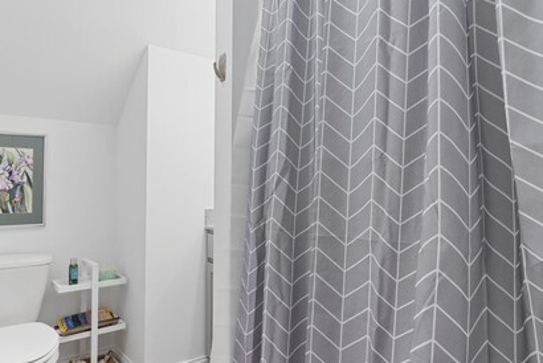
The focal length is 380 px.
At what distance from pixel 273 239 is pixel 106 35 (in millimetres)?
1703

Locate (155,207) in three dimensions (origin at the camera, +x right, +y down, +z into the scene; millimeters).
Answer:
(-639, 143, 2110)

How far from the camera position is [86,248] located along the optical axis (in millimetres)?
2374

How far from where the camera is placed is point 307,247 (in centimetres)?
96

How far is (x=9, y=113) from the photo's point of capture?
2140mm

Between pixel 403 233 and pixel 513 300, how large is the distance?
204mm

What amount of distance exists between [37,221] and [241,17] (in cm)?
181

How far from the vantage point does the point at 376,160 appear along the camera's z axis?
76 cm

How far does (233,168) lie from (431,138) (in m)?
0.62

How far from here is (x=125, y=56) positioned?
216 centimetres

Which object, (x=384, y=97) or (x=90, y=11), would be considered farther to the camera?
(x=90, y=11)

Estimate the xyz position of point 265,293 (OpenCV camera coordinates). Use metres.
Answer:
(-0.01, 0.28, 0.95)

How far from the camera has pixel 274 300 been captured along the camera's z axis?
36.6 inches

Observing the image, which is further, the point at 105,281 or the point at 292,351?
the point at 105,281

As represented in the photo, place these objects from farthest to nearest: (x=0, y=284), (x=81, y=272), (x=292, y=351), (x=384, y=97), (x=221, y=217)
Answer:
(x=81, y=272) → (x=0, y=284) → (x=221, y=217) → (x=292, y=351) → (x=384, y=97)

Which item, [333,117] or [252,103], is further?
[252,103]

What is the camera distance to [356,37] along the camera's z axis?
32.7 inches

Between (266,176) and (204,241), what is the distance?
1401mm

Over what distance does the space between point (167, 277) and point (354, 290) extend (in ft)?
5.11

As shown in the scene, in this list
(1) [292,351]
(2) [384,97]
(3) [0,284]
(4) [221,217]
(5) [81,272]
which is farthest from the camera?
(5) [81,272]

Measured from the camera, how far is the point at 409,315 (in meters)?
0.69

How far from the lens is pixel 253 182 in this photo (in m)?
1.02

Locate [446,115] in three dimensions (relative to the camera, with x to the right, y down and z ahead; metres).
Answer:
(0.29, -0.11, 0.62)
